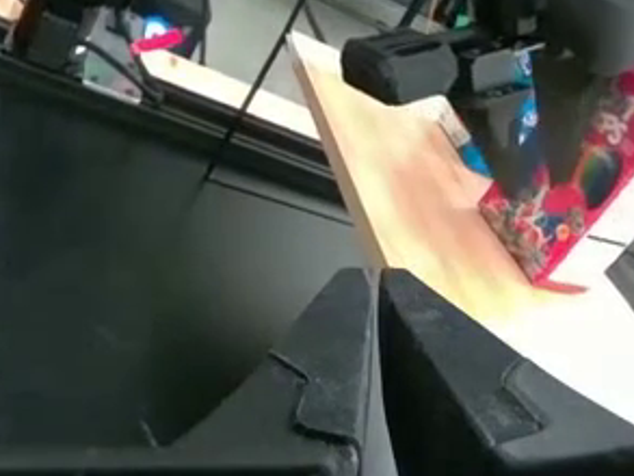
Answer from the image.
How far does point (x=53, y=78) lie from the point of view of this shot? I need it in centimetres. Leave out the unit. 56.7
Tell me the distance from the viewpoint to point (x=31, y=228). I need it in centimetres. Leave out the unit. 44.6
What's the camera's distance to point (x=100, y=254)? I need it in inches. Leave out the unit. 18.1
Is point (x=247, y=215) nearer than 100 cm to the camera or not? yes
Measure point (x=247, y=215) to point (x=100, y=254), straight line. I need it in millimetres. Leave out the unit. 155
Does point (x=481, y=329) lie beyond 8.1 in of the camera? no
